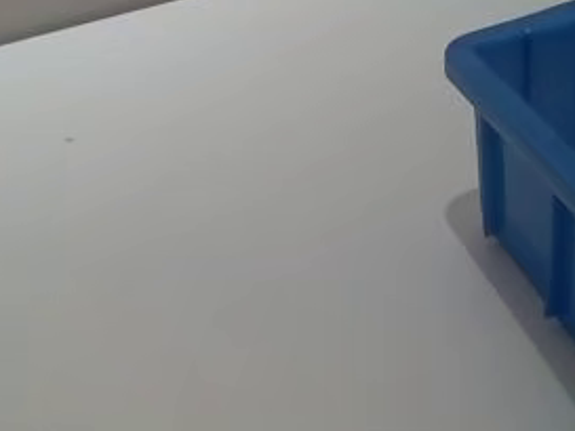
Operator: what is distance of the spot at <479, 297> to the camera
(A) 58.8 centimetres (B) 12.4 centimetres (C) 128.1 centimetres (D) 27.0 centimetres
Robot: D
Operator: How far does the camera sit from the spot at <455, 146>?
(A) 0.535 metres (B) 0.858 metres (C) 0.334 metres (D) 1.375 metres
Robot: C
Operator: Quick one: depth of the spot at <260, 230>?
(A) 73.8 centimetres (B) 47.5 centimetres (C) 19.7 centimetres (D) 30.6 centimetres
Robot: D
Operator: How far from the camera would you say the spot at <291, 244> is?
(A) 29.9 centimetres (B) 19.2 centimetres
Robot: A
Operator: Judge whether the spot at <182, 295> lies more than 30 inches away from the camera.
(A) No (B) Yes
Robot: A
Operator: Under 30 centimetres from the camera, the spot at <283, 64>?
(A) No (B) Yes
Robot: A
